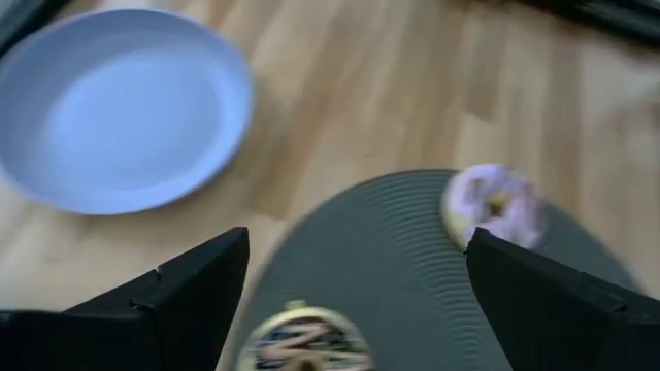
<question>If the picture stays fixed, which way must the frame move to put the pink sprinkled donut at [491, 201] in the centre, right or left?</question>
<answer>right</answer>
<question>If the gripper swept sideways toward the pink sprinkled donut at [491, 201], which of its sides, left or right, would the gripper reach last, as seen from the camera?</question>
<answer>right</answer>
